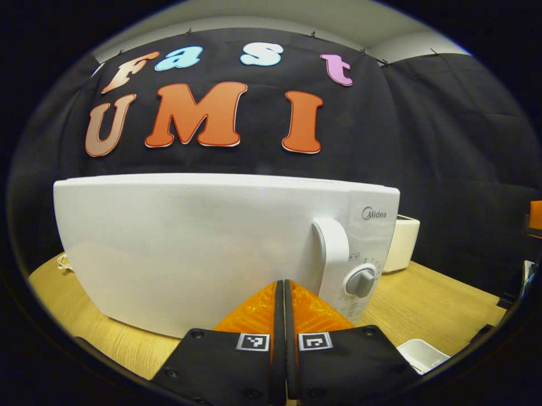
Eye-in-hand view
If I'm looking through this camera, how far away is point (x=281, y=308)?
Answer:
The camera is 4.2 inches from point (x=281, y=308).
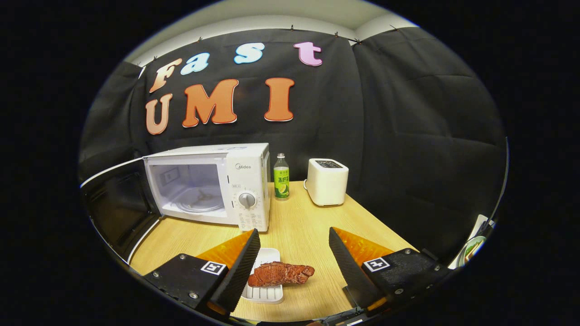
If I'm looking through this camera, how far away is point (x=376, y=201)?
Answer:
The camera is 30.6 inches from point (x=376, y=201).
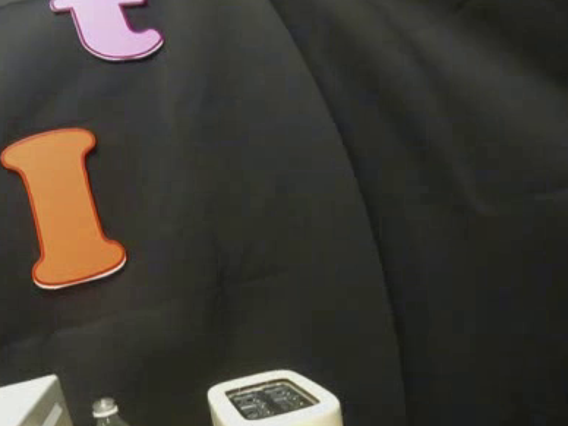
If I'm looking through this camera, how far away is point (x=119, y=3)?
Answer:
The camera is 37.3 inches from point (x=119, y=3).
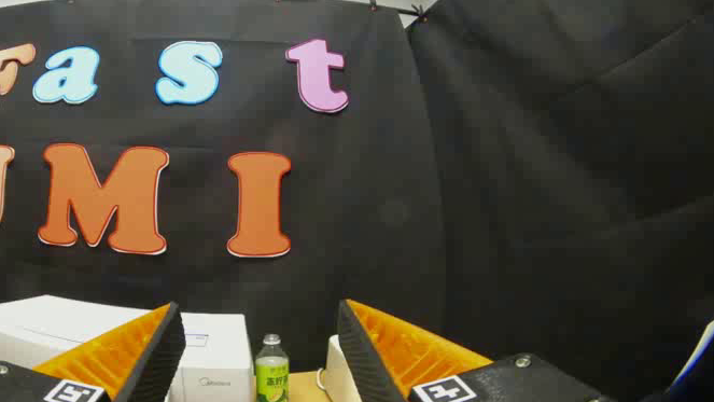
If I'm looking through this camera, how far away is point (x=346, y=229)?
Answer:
The camera is 38.8 inches from point (x=346, y=229).
